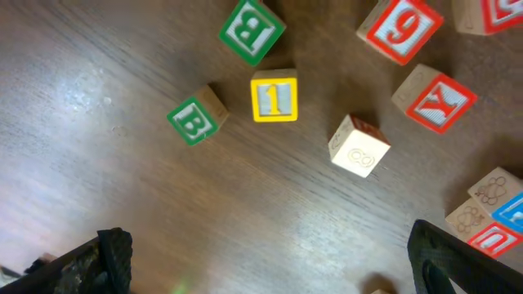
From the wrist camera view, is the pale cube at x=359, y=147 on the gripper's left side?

No.

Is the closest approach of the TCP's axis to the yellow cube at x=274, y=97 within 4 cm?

Yes.

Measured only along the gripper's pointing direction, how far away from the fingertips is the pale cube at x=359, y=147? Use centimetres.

It's 9.6 cm.

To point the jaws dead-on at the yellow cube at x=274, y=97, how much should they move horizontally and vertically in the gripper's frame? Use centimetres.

You'd move 0.9 cm right and 2.4 cm up.

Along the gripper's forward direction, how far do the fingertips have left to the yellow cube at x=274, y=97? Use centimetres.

Close to 10.5 cm.

